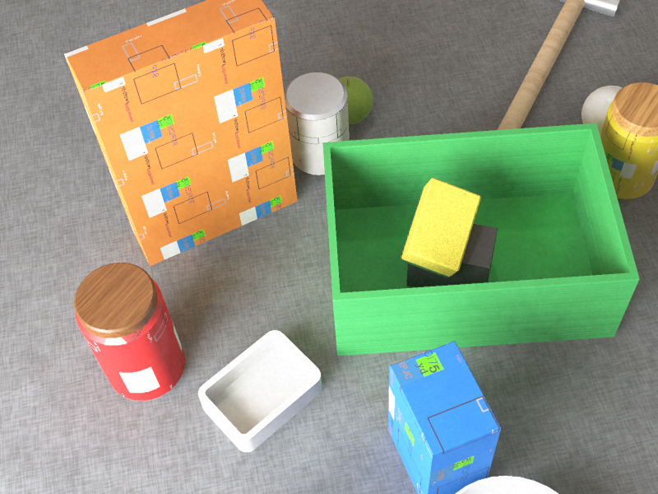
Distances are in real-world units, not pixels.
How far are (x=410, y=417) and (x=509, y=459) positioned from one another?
172 millimetres

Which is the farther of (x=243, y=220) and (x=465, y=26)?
(x=465, y=26)

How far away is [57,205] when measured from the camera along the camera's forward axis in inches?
45.33

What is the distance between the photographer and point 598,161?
1005 mm

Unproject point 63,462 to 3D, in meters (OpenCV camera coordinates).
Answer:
(-0.273, 0.221, 0.969)

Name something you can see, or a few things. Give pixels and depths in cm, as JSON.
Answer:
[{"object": "box", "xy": [441, 421], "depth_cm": 81.4}, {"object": "sponge", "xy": [440, 228], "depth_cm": 97.5}]

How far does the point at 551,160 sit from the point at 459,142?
4.60 inches

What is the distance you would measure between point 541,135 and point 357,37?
36.1 cm

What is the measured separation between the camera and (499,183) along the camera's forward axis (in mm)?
1098

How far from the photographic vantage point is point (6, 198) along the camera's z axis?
1161mm

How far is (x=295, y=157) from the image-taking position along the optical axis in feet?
3.760

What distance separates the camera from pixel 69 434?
98.5 cm

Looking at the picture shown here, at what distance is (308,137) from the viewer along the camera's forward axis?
1.095 metres

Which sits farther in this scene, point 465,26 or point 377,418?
point 465,26

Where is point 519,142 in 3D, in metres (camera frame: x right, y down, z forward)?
(0.210, -0.115, 1.038)

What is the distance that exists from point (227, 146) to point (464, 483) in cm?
42.1

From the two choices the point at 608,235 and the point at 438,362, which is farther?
the point at 608,235

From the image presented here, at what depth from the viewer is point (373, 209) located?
1122 mm
